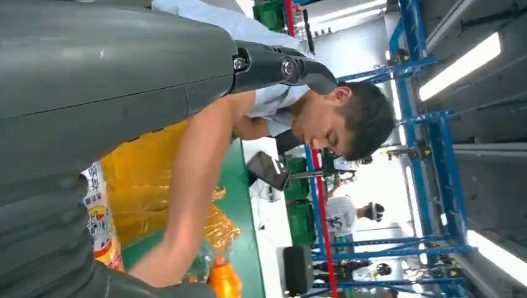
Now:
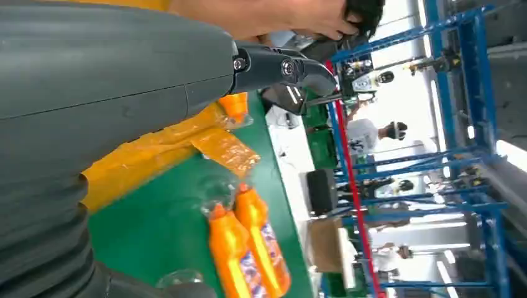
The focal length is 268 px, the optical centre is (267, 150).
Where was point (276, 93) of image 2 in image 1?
[262, 166]
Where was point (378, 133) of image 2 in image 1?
[357, 212]
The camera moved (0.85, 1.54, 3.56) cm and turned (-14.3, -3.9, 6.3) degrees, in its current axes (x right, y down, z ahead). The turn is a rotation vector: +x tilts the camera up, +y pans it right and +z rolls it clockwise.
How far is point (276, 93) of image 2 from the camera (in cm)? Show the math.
Match in image 1: (262, 166)
Lens distortion: small
With the camera's turn undone = (262, 166) rotated by (14.3, 3.9, -6.3) degrees = (278, 98)
Disparity in y = 98 - 93 = 5 px, too small to triangulate
Depth by eye ≈ 89.2 cm
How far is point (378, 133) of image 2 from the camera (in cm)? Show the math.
Match in image 1: (357, 212)
Lens distortion: small
With the camera's turn undone = (357, 212) rotated by (14.3, 3.9, -6.3) degrees = (378, 134)
Disparity in y = 134 - 133 = 1 px, too small to triangulate
Depth by eye ≈ 259.3 cm
